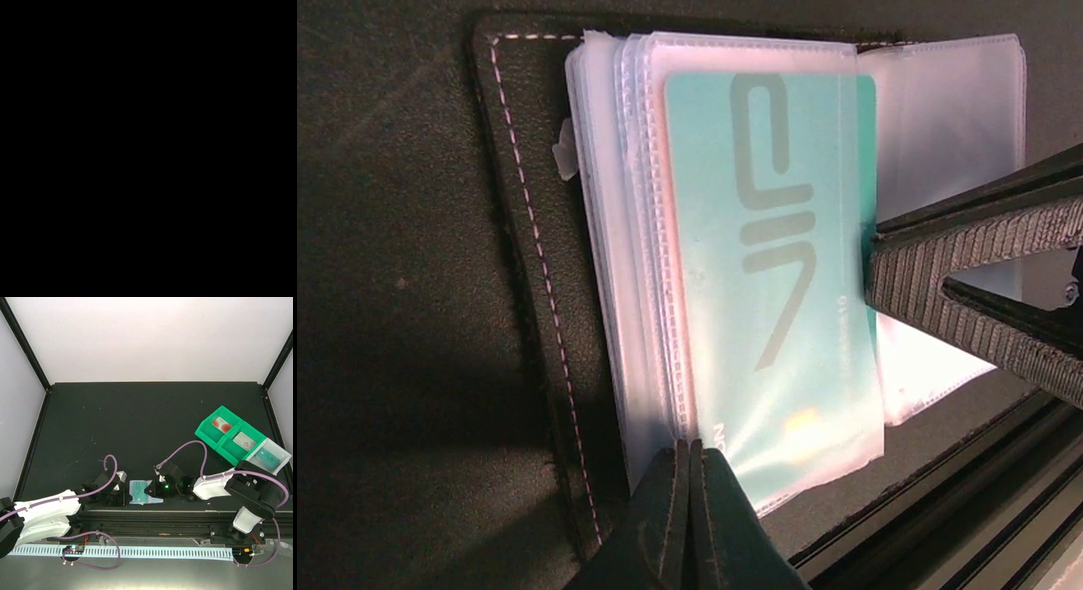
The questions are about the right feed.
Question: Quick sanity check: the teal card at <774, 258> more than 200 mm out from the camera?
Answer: no

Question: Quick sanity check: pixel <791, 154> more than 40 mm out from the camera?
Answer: yes

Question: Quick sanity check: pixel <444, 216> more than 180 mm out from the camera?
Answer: no

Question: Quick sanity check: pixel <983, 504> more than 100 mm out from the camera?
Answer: yes

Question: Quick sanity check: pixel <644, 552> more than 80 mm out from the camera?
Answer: no

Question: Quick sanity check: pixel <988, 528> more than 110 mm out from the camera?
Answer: yes

